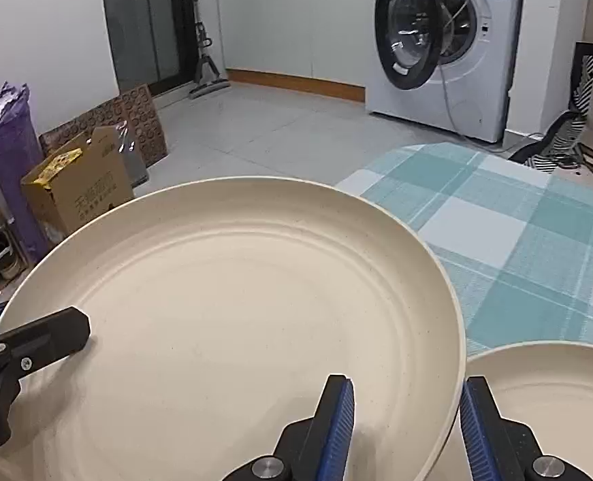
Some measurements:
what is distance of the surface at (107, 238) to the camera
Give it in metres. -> 0.206 metres from the camera.
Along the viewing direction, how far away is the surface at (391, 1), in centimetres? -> Roughly 135.9 centimetres.
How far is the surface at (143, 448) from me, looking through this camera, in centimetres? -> About 13.6 centimetres.
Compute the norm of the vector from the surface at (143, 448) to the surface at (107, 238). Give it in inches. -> Estimated: 4.4 inches.
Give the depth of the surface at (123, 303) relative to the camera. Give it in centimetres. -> Maybe 19.0 centimetres.
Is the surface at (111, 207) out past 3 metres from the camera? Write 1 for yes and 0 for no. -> 0
